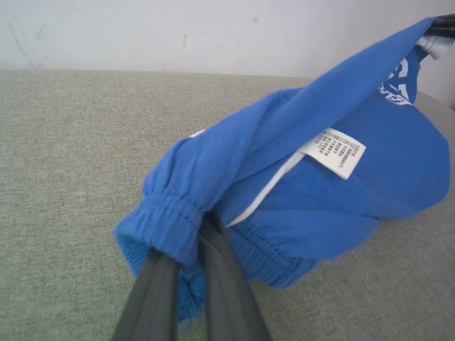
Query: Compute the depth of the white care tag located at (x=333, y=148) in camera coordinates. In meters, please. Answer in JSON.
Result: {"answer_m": 0.119}
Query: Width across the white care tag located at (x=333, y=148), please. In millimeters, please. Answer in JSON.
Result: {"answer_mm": 24}
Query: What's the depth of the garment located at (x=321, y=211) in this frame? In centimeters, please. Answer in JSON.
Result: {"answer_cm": 11.2}
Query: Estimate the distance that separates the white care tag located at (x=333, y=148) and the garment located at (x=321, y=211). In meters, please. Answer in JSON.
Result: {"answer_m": 0.034}
